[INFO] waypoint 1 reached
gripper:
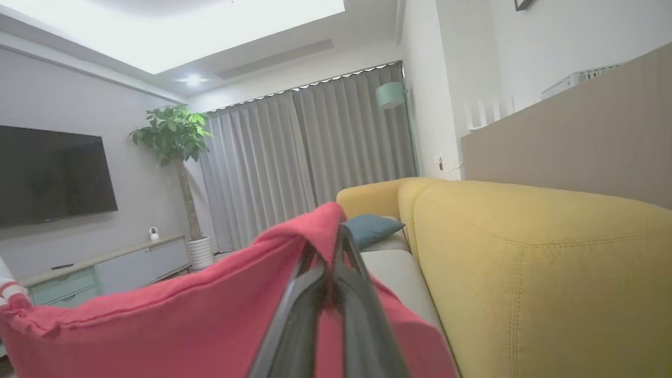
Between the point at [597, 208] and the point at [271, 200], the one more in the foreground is the point at [597, 208].
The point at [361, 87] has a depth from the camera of 364 cm.
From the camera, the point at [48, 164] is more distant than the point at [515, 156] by 108 cm.
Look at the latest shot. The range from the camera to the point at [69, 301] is 172 cm.
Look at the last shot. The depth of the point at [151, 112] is 310 cm.
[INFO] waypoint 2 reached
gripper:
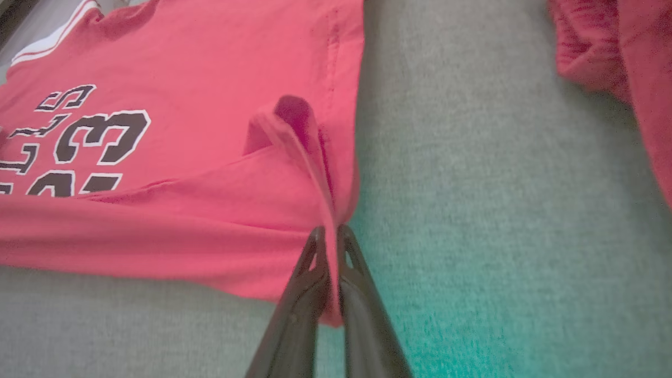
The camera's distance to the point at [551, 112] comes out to 12 cm.
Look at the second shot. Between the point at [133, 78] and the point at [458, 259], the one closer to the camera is the point at [458, 259].
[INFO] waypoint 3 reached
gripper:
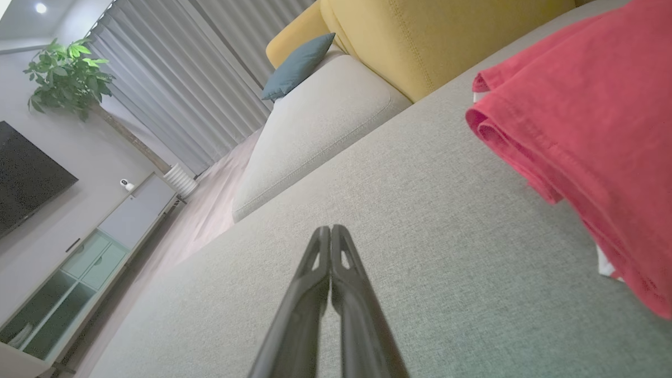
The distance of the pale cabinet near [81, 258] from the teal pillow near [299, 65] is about 207 cm.
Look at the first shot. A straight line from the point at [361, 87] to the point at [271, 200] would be 194 cm long.
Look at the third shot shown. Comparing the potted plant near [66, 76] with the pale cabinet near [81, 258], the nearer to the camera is the pale cabinet.
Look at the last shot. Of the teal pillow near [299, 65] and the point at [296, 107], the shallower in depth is the point at [296, 107].
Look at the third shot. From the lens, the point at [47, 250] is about 197 cm away.
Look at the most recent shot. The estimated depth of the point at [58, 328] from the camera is 160 cm.
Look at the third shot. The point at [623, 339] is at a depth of 12 cm.
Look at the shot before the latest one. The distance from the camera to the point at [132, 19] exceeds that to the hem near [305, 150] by 12 cm.
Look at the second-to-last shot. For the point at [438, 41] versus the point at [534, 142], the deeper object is the point at [438, 41].
